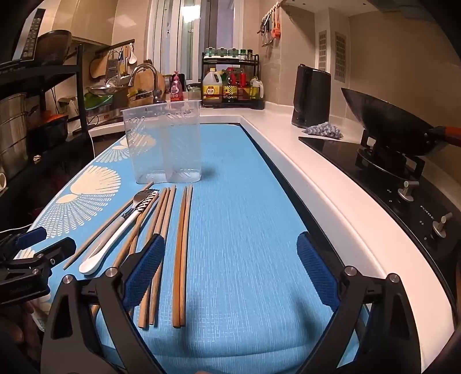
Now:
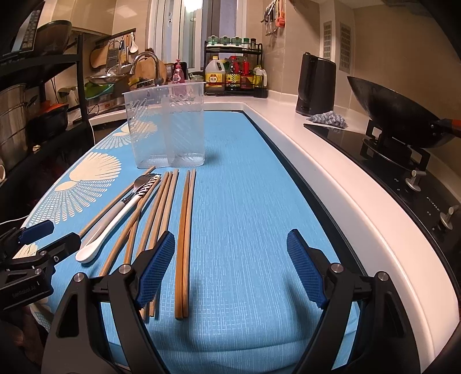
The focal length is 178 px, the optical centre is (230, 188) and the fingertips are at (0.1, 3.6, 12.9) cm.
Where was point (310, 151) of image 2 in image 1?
[303, 166]
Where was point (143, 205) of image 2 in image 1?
[142, 221]
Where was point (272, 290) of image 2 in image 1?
[263, 302]
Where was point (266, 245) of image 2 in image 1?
[258, 260]
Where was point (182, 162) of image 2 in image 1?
[179, 178]
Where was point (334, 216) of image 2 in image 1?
[325, 231]
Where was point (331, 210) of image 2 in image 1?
[322, 225]
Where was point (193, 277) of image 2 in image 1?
[190, 288]
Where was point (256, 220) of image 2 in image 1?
[249, 236]
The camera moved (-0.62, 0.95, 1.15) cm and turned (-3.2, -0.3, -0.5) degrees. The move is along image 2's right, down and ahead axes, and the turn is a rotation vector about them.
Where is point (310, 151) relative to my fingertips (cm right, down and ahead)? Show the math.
Same point in image 1: (303, 166)
Lens distortion: small
Corrected for the turn = (303, 166) rotated by (3.2, 0.3, 0.5) degrees = (305, 156)
Disparity in x = 305 - 310 = -5 px, too small to triangulate
Depth ~ 27.2 cm
Right of the camera ~ 13.4 cm
Down from the camera ~ -6.3 cm
From the fingertips = (right, down, depth) - fingertips = (13.4, -6.3, 27.2) - (0.1, 3.6, 12.9) = (13.3, -9.9, 14.3) cm
Is that point where the fingertips would close? no
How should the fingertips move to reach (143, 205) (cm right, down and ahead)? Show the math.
Same point in image 1: (142, 221)
Lens distortion: too large to triangulate
Depth ~ 21.7 cm
Right of the camera ~ -11.7 cm
Down from the camera ~ 2.3 cm
From the fingertips = (right, down, depth) - fingertips = (-11.7, 2.3, 21.7) - (0.1, 3.6, 12.9) = (-11.8, -1.3, 8.8) cm
Is that point where the fingertips would close? no
